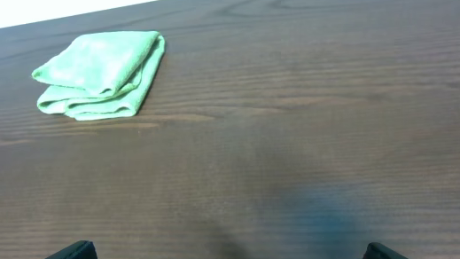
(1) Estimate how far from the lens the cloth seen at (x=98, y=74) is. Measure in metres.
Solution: 0.340 metres
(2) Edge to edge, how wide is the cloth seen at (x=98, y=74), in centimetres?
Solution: 15.0 centimetres
